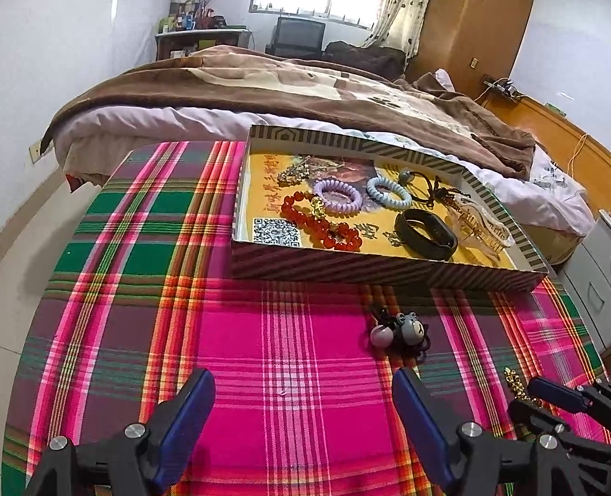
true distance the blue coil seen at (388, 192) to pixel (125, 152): 59.0 cm
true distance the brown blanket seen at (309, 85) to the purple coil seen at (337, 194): 86.3 cm
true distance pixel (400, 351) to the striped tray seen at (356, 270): 6.5 cm
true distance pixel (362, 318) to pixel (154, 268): 15.6 cm
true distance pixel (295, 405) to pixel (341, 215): 18.2 cm
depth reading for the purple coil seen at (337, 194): 30.4 cm
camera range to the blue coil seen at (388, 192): 33.2 cm
